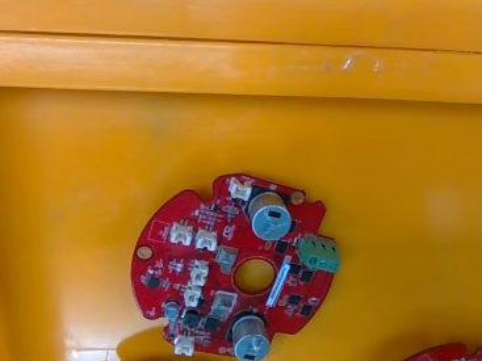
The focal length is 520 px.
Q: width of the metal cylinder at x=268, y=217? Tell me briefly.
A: Best guess: 1.6 cm.
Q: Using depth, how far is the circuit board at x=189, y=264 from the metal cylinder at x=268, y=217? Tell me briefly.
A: Roughly 4.6 cm in a straight line.
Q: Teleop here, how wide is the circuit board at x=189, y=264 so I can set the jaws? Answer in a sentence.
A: It measures about 9.0 cm.
